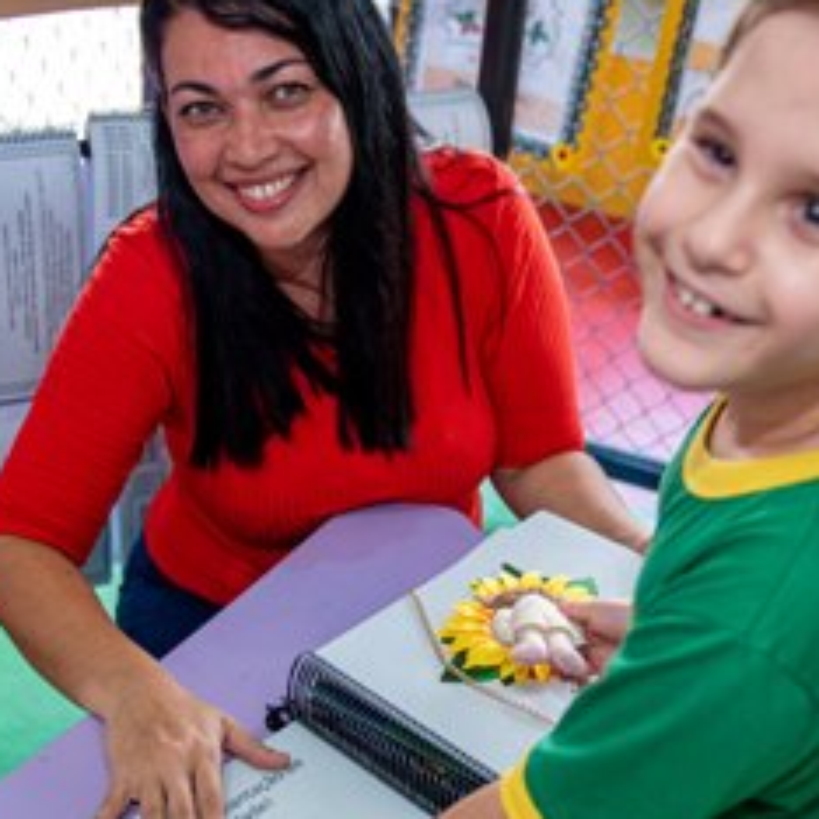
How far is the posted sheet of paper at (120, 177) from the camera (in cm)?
153.6
